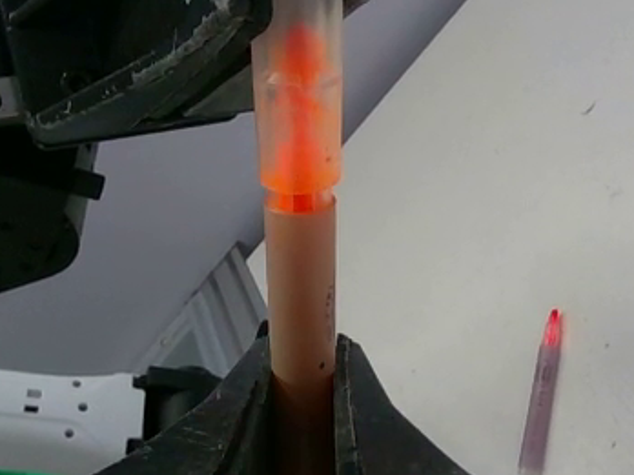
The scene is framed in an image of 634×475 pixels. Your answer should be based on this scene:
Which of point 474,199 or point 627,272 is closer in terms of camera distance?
point 627,272

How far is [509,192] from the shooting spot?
52.8 cm

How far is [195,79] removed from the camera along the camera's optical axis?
0.373 ft

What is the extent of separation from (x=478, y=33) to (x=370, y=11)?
10.7 cm

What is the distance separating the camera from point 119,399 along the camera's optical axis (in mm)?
451

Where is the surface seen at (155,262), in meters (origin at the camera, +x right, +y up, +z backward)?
(-0.168, -0.027, -0.753)

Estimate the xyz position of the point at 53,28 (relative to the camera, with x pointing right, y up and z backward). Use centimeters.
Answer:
(-5.2, 4.2, -14.5)

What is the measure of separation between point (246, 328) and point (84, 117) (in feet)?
1.847

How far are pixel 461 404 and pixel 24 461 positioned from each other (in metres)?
0.276

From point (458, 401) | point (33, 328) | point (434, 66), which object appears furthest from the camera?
point (33, 328)

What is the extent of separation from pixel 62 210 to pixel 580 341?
0.311m

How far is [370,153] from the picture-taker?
0.677 m

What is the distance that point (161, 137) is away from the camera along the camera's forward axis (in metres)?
0.681

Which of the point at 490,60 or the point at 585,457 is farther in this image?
the point at 490,60

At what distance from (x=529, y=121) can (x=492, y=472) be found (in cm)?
26.7

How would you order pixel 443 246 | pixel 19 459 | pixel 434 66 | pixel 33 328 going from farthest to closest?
1. pixel 33 328
2. pixel 434 66
3. pixel 443 246
4. pixel 19 459

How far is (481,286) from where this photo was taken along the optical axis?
0.505 meters

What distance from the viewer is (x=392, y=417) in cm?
10.1

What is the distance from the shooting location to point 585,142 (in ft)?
1.630

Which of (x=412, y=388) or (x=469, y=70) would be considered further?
(x=469, y=70)

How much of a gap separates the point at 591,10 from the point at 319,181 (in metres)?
0.525

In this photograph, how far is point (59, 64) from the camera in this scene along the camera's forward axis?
14.7cm

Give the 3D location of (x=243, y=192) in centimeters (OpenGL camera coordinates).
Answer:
(-7.5, 4.6, -74.2)
